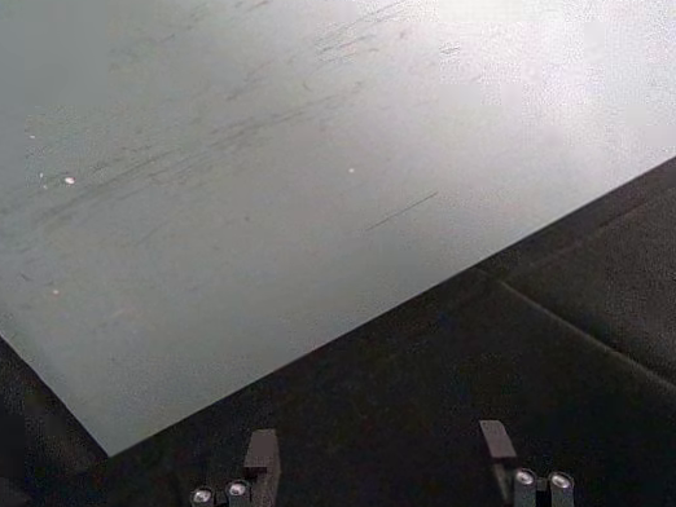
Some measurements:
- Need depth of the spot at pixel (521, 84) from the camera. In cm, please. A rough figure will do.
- 72 centimeters
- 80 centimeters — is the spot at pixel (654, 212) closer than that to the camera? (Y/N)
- Y
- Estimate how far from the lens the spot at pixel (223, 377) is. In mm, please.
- 730 millimeters
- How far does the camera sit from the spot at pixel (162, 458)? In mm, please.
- 376 millimeters
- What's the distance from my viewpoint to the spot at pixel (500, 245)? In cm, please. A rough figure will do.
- 80 centimeters
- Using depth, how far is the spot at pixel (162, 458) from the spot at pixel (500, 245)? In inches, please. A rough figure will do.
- 23 inches
